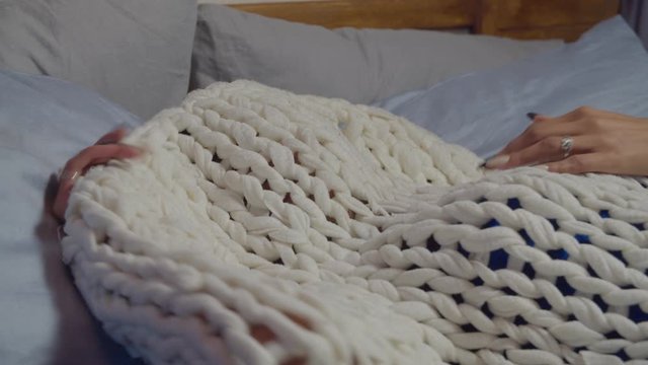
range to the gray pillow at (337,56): 193 centimetres
